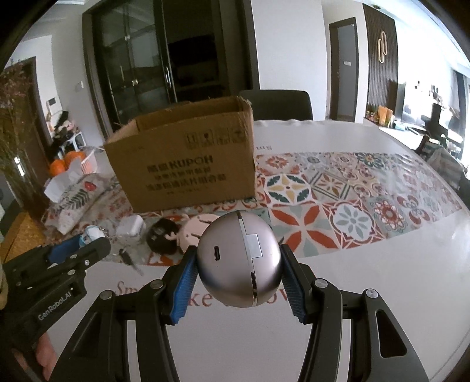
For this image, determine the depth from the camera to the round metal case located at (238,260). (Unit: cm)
9.3
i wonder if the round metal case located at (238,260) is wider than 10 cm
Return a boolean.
false
